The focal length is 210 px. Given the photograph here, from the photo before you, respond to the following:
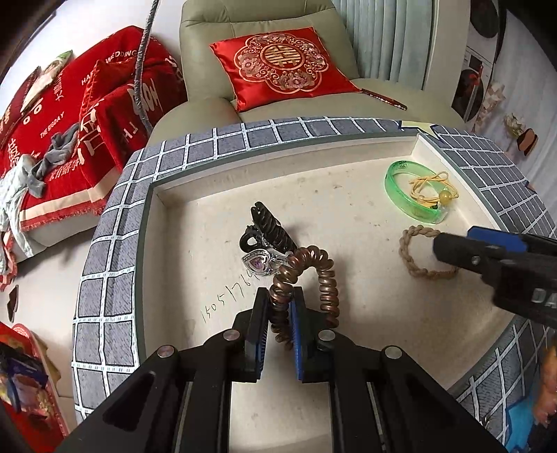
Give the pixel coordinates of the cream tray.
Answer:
(208,216)

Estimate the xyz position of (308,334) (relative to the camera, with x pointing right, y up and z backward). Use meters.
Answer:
(0.011, -0.038, -0.078)

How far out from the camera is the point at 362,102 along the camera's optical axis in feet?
1.645

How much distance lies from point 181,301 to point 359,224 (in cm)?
14.3

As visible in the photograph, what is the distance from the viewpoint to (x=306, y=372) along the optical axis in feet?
0.206

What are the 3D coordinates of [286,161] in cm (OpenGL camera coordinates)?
(0.5, 6.9, -18.3)

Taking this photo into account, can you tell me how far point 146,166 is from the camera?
0.763 feet

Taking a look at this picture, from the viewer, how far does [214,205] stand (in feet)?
0.587

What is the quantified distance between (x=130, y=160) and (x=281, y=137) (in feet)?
0.740

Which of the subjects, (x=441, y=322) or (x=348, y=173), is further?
(x=348, y=173)

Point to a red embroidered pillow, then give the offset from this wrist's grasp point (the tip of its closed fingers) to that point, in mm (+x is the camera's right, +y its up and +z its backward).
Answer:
(282, 66), offset (4, 572, -384)

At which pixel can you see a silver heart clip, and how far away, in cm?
(259, 261), 13.7 cm

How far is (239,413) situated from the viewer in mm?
92

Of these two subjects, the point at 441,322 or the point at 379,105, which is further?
the point at 379,105

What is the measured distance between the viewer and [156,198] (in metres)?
0.160

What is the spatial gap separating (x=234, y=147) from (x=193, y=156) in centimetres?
5.3

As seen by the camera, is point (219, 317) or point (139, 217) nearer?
point (219, 317)

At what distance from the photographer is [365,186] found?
18.3 cm

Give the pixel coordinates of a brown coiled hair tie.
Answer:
(306,275)

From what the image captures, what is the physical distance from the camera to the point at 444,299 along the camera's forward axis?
0.120 metres

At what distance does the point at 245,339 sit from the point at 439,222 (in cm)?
18.4
